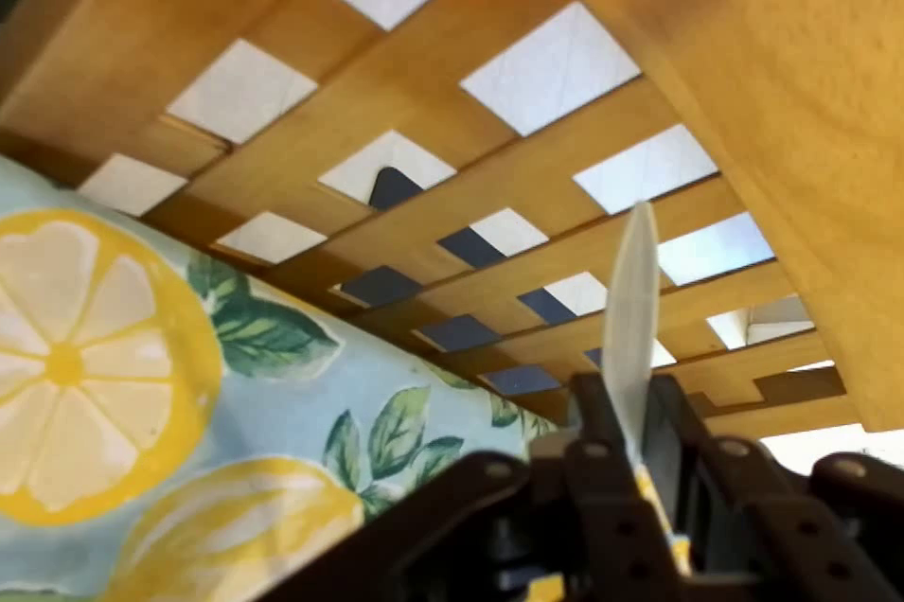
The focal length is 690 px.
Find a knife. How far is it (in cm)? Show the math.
Position in the image: (634, 303)
Opposite edges: (602, 330), (657, 333)
Size in the image = √((657 − 602)² + (333 − 330)²) = 55 px
Physical size ≈ 1.3 cm
Distance = focal length × physical size / size in the image = 690 × 1.3 / 55 = 16.3 cm
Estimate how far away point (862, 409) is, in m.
0.36
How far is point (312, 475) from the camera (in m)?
0.23
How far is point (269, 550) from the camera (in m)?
0.22
